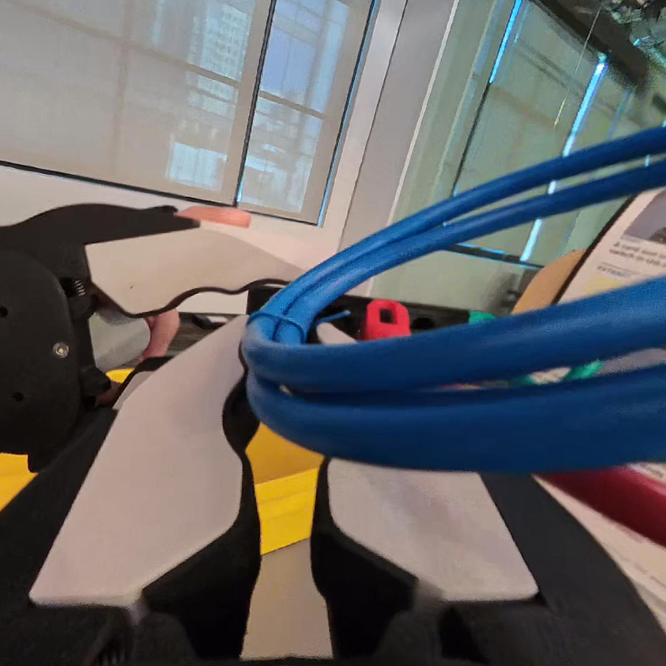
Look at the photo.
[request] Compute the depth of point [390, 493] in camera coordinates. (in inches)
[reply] about 3 inches
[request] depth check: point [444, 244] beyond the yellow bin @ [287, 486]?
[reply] nope
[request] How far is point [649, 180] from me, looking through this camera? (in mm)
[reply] about 120 millimetres
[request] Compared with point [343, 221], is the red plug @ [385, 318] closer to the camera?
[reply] yep
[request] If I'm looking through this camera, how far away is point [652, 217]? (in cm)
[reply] about 44 centimetres
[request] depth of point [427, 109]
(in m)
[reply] about 3.58 metres
